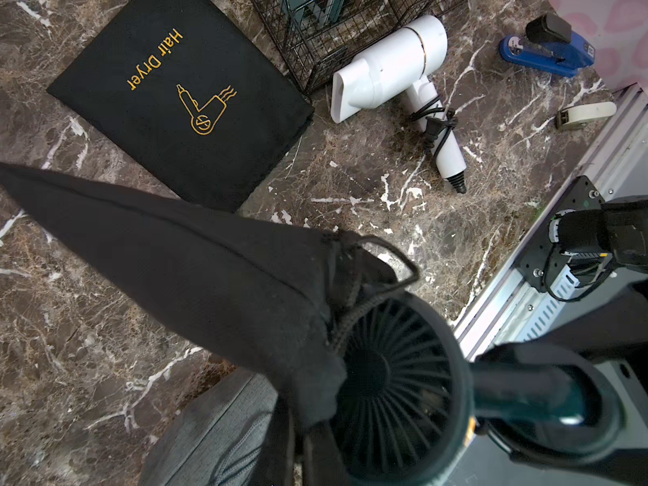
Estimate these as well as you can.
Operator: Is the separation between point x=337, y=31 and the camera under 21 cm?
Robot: no
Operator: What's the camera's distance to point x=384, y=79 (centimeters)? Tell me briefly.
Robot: Roughly 34.6 cm.
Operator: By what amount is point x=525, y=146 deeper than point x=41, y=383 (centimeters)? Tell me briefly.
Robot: 21.1 cm behind.
